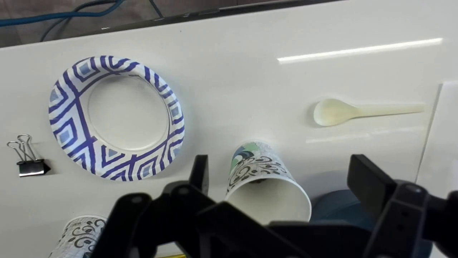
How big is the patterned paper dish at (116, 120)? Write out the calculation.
Actual size: about 14.9 cm
Opposite edges: (67, 69), (165, 167)
Apparent size = sqrt((165 - 67)^2 + (167 - 69)^2) = 139 px
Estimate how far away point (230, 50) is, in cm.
30.3
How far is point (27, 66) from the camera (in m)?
0.305
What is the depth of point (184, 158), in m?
0.355
